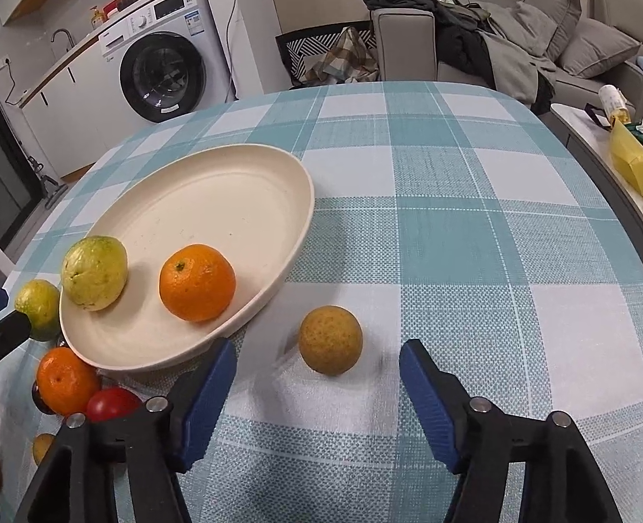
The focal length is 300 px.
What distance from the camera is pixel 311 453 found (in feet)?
0.348

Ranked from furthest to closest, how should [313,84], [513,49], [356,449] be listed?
[313,84] > [513,49] > [356,449]

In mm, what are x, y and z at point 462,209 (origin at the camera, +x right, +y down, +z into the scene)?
(94, -35, 183)

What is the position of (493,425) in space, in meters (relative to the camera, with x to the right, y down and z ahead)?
(0.046, 0.043, 0.062)

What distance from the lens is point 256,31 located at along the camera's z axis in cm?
108.6

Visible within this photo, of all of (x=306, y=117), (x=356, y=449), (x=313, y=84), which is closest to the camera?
(x=356, y=449)

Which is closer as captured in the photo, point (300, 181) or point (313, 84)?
point (300, 181)

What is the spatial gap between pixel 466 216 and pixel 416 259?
0.052 m

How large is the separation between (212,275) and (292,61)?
1.797m

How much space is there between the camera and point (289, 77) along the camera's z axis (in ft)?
5.144

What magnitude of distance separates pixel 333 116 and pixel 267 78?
1243mm

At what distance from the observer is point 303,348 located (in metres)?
0.118

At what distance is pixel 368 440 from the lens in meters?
0.106

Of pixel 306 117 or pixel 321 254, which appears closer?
pixel 321 254

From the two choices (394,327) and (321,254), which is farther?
(321,254)

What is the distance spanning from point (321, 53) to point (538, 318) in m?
1.803

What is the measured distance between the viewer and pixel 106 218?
21.5 centimetres

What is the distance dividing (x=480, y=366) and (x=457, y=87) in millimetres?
389

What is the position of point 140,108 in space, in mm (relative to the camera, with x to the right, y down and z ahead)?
(-938, -806, 1208)

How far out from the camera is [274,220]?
0.196 meters

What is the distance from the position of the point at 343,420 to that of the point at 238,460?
0.050 metres

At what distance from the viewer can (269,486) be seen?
0.321 feet

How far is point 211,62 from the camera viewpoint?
107.7 cm
